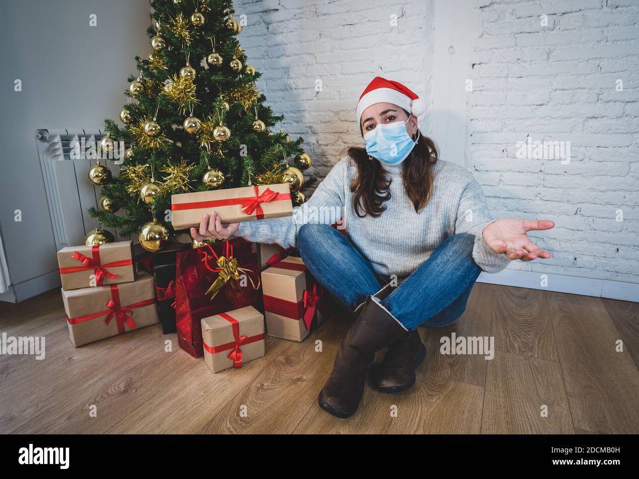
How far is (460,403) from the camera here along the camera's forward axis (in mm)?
1059

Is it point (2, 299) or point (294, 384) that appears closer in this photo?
point (294, 384)

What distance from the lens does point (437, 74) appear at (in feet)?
5.92

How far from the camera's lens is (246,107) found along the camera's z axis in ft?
5.60

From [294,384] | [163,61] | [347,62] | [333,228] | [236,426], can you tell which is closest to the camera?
[236,426]

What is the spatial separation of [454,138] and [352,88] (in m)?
0.60

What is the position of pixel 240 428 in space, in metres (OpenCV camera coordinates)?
(-0.21, 0.50, 0.98)

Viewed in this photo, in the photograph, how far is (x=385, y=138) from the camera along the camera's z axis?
51.2 inches

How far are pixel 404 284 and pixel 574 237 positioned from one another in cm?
114

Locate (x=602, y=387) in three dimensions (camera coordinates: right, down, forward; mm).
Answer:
(858, 447, 1118)

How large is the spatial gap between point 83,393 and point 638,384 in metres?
1.70

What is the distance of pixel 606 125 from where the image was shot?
158 cm

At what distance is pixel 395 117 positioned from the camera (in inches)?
52.3

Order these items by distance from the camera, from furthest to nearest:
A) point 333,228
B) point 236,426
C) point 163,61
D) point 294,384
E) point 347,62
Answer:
point 347,62 > point 163,61 > point 333,228 > point 294,384 > point 236,426

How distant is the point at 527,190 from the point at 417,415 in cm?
126

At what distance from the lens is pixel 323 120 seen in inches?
82.4

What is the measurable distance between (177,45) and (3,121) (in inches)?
33.3

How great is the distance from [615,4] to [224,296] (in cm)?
194

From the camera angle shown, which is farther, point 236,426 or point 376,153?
point 376,153

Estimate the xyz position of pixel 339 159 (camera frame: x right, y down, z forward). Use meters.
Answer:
(0.11, -0.46, 2.11)

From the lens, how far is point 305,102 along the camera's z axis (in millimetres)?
2119

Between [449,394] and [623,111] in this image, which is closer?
[449,394]

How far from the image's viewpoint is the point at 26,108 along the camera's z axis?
1718 millimetres
